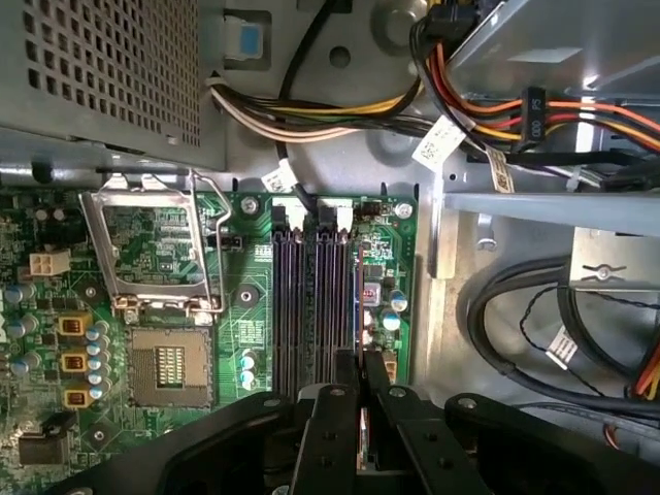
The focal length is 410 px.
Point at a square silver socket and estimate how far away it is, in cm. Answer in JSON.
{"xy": [166, 363], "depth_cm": 20.0}
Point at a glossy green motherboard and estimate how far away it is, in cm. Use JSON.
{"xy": [62, 268], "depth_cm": 18.7}
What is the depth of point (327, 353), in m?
0.20
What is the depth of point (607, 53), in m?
0.13
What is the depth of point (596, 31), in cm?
11.0
